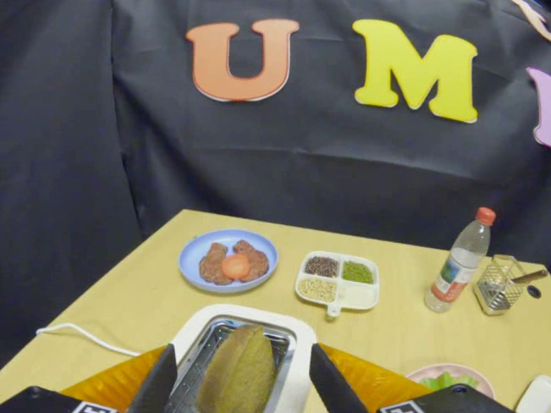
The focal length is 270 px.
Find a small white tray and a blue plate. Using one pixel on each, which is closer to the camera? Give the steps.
Small white tray: pixel (355, 294), depth: about 45.4 cm
Blue plate: pixel (227, 236), depth: about 62.2 cm
Compare the depths: 45.4 < 62.2
Closer to the camera: small white tray
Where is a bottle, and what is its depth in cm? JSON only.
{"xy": [471, 245], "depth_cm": 33.1}
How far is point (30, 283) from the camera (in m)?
0.568
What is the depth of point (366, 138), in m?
0.635
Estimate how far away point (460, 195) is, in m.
0.619
